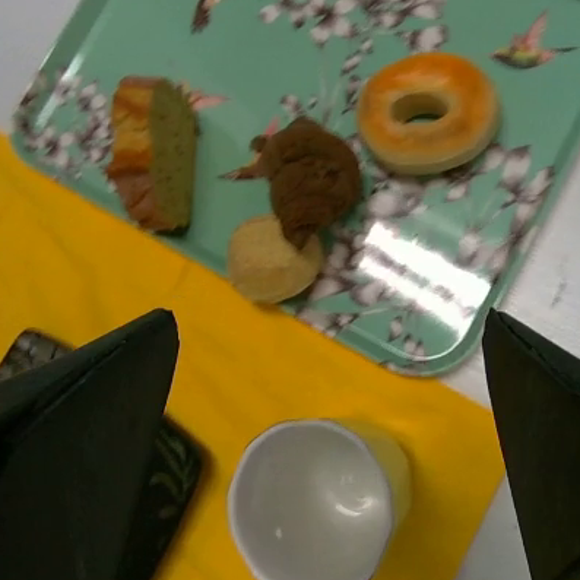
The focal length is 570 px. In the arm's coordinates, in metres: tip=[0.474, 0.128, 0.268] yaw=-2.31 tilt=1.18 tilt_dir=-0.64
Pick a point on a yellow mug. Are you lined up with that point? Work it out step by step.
Yellow mug: at (319, 498)
Going straight down, the gripper lands at: (432, 385)
Offset right in the picture ≈ -0.060 m
Offset up in the picture ≈ -0.066 m
Picture right, in the arm's axes = (cos(yaw), sin(yaw)) = (cos(-2.31), sin(-2.31)) = (-0.674, -0.739)
Picture up, in the arm's axes = (-sin(yaw), cos(yaw)) = (0.739, -0.674)
Move = offset right × picture right + offset up × picture up = -0.060 × (-0.674, -0.739) + (-0.066) × (0.739, -0.674) = (-0.008, 0.089) m
Target = tip + move = (0.474, 0.128) + (-0.008, 0.089) = (0.466, 0.217) m
Length of the move = √((-0.008)² + 0.089²) = 0.089 m
Lined up (within 0.02 m)? 0.089 ≥ 0.02, so no
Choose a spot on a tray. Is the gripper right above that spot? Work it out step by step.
Tray: at (430, 252)
Going straight down, the gripper lands at: (432, 385)
Offset right in the picture ≈ 0.001 m
Offset up in the picture ≈ 0.091 m
Picture right, in the arm's axes = (cos(yaw), sin(yaw)) = (cos(-2.31), sin(-2.31)) = (-0.674, -0.739)
Picture up, in the arm's axes = (-sin(yaw), cos(yaw)) = (0.739, -0.674)
Move = offset right × picture right + offset up × picture up = 0.001 × (-0.674, -0.739) + 0.091 × (0.739, -0.674) = (0.067, -0.062) m
Target = tip + move = (0.474, 0.128) + (0.067, -0.062) = (0.541, 0.066) m
Length of the move = √(0.067² + (-0.062)²) = 0.091 m
Lined up (within 0.02 m)? 0.091 ≥ 0.02, so no
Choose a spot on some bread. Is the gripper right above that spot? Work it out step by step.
Bread: at (151, 170)
Going straight down, the gripper lands at: (432, 385)
Offset right in the picture ≈ -0.178 m
Offset up in the picture ≈ 0.141 m
Picture right, in the arm's axes = (cos(yaw), sin(yaw)) = (cos(-2.31), sin(-2.31)) = (-0.674, -0.739)
Picture up, in the arm's axes = (-sin(yaw), cos(yaw)) = (0.739, -0.674)
Move = offset right × picture right + offset up × picture up = -0.178 × (-0.674, -0.739) + 0.141 × (0.739, -0.674) = (0.224, 0.037) m
Target = tip + move = (0.474, 0.128) + (0.224, 0.037) = (0.698, 0.165) m
Length of the move = √(0.224² + 0.037²) = 0.227 m
Lined up (within 0.02 m)? 0.227 ≥ 0.02, so no
